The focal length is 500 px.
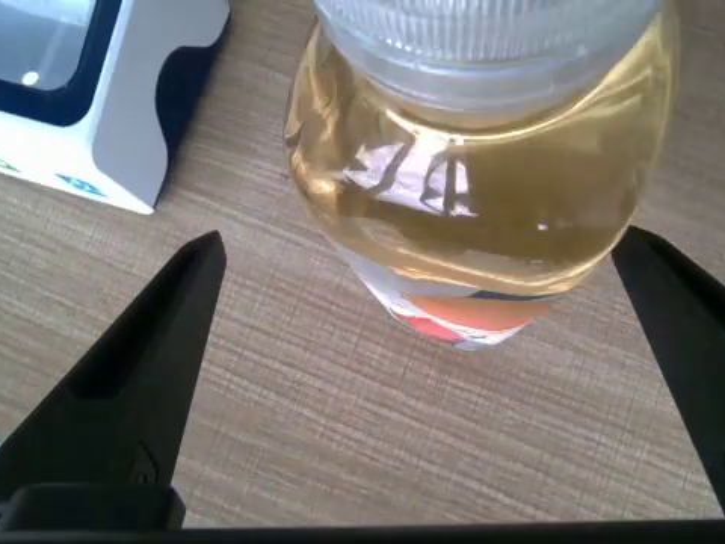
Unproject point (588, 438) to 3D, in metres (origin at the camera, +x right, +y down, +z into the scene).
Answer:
(0.091, 0.067, 0.194)

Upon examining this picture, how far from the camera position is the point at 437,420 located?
0.203 meters

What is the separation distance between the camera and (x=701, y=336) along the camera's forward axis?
0.285 feet

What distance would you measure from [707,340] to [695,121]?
17.5 cm

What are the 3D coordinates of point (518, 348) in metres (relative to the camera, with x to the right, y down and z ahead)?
(0.066, 0.032, 0.204)

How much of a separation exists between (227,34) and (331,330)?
6.29 inches

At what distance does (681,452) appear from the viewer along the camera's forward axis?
0.189 m

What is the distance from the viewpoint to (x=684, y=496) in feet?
0.609

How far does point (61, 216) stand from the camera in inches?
9.49

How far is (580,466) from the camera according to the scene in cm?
19.3

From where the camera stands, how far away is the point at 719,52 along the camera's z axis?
0.219m

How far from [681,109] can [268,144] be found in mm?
190

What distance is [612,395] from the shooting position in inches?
7.72

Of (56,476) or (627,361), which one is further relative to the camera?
(627,361)

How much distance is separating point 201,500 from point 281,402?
0.052 metres

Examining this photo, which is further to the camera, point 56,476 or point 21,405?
point 21,405

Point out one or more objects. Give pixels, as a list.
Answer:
- bottle (478, 166)
